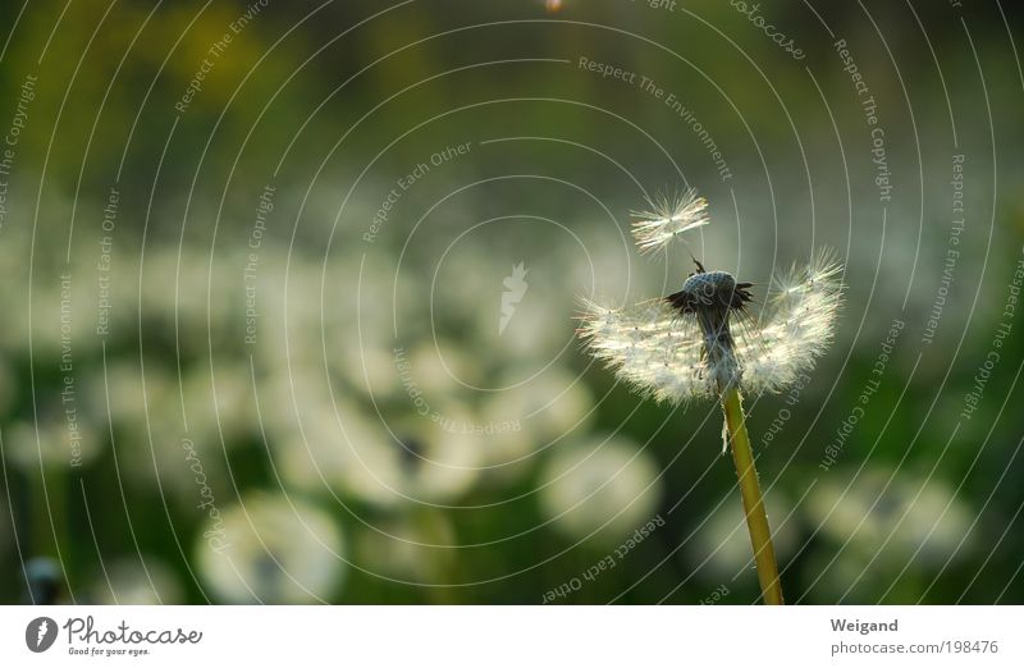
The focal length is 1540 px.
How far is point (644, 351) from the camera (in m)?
0.339
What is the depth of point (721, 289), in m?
0.296
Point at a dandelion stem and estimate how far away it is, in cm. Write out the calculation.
Location: (753, 497)
Endpoints: (727, 387), (776, 604)
Size in the image = sqrt((776 - 727)**2 + (604 - 387)**2) = 222 px
Actual size ~ 3.9 cm
Depth = focal length * actual size / size in the image = 1540 * 3.9 / 222 = 27.1 cm
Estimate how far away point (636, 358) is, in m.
0.340
